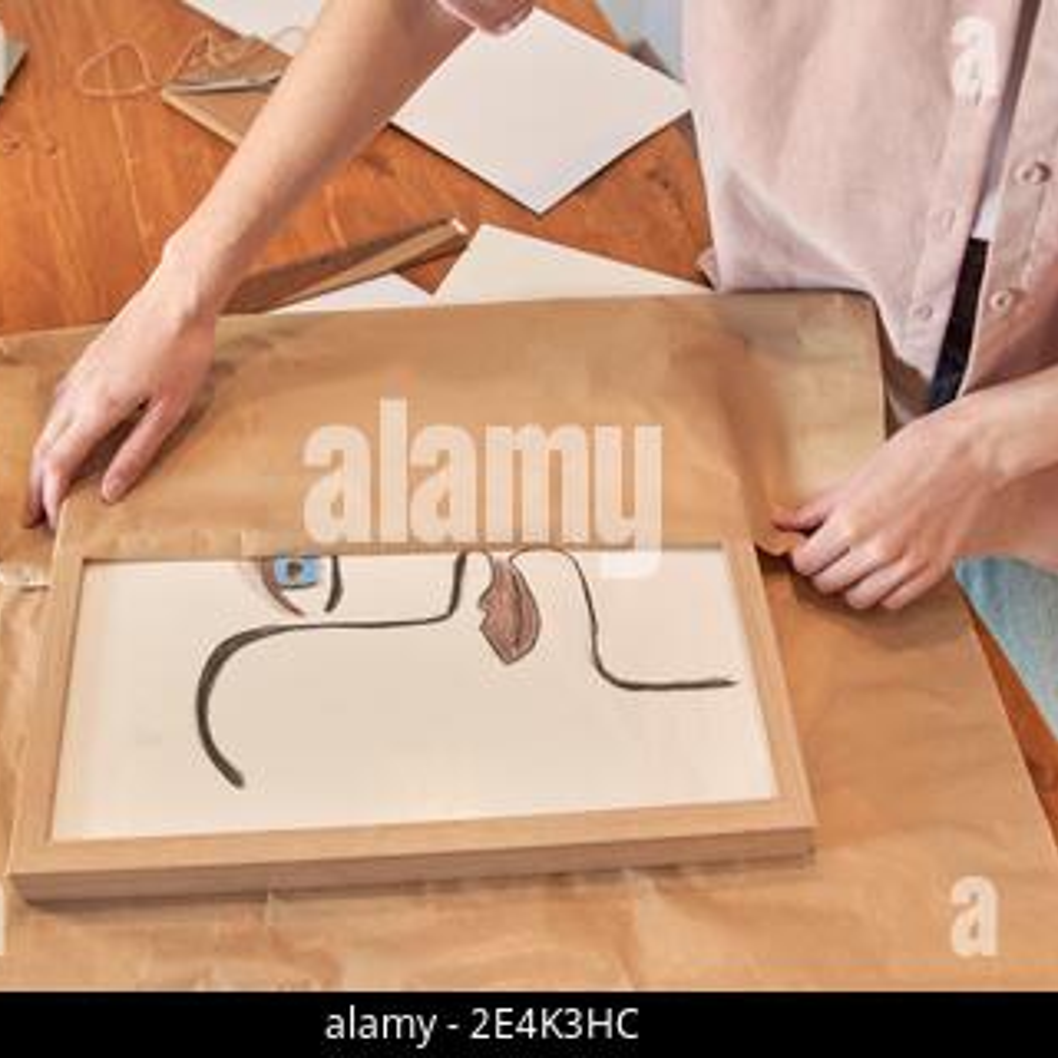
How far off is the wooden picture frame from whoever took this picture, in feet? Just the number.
3.9
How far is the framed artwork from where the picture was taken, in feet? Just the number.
4.1
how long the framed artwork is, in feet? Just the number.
1.4
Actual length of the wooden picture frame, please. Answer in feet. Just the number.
1.4
